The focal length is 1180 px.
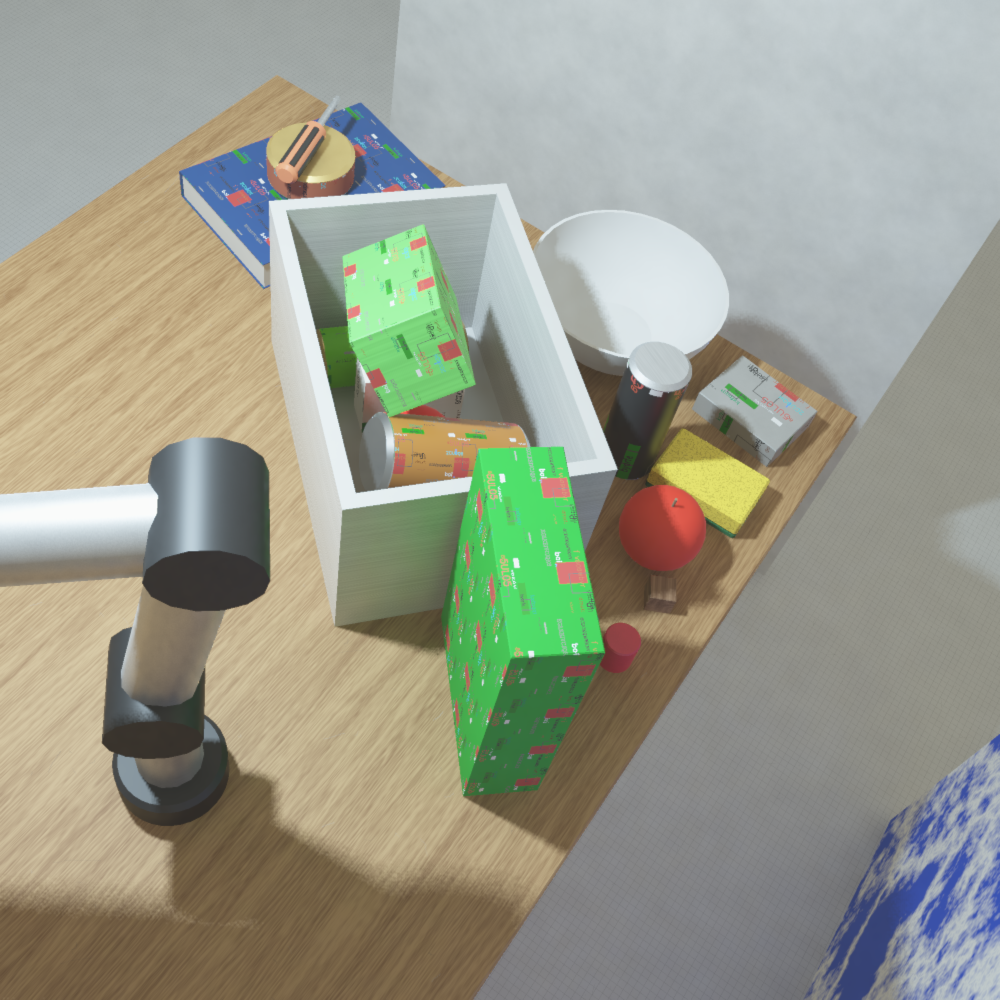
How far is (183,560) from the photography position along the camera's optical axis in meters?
0.548

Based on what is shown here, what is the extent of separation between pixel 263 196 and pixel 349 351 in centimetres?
22.5

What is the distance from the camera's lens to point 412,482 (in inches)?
34.73

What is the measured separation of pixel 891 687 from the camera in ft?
5.600

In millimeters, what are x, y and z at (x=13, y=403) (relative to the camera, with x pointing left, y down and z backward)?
(415, -82, -1007)

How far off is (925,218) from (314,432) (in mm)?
728

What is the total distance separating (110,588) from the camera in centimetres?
92.5

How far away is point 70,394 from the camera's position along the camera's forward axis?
102.1 cm

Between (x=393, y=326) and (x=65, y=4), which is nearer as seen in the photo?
(x=393, y=326)

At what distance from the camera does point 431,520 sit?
83.8cm

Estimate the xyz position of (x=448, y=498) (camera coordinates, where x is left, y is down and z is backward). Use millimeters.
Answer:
(36, -1, -820)

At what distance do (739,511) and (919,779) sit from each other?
80.8cm

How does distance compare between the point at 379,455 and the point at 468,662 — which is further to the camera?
the point at 379,455

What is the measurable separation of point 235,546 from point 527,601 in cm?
21.2

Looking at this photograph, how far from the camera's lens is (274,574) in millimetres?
953

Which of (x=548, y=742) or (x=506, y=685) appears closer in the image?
(x=506, y=685)

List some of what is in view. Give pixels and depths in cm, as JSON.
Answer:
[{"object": "box", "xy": [518, 620], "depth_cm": 69.7}, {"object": "screwdriver", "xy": [304, 147], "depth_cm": 110.5}]

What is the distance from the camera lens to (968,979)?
0.978 meters
